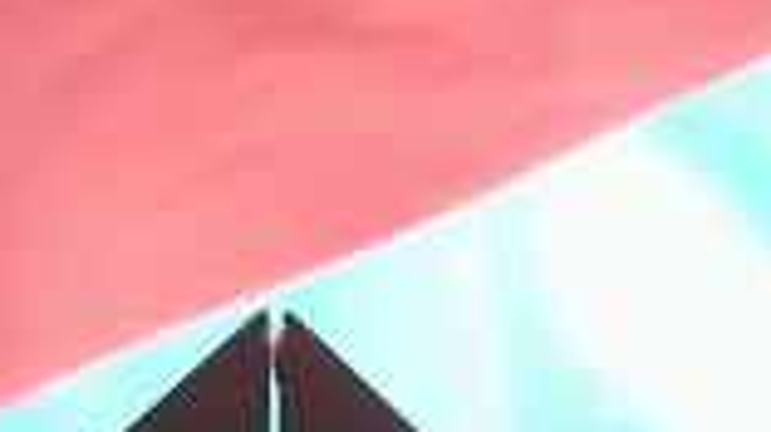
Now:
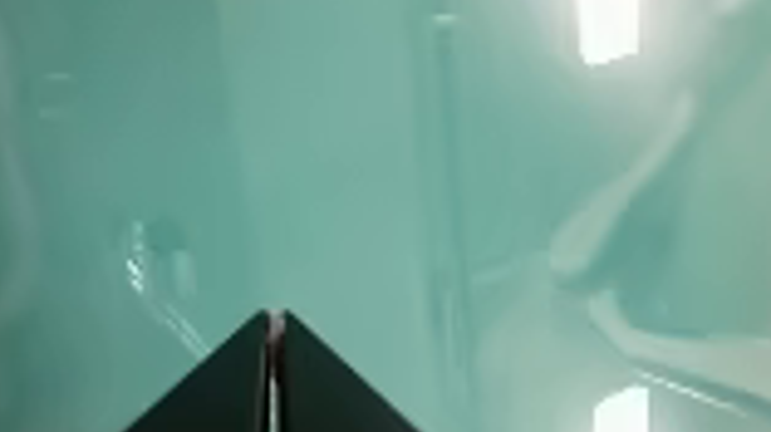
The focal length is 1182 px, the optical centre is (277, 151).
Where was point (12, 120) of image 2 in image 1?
out of view
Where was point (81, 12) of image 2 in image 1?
out of view
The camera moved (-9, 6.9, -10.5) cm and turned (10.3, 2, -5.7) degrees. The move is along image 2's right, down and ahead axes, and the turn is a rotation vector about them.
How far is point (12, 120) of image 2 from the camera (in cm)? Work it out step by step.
Same point in image 1: out of view, so can't triangulate
Estimated depth ≈ 36.3 cm
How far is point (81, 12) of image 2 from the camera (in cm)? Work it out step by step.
Same point in image 1: out of view, so can't triangulate
Estimated depth ≈ 36.2 cm
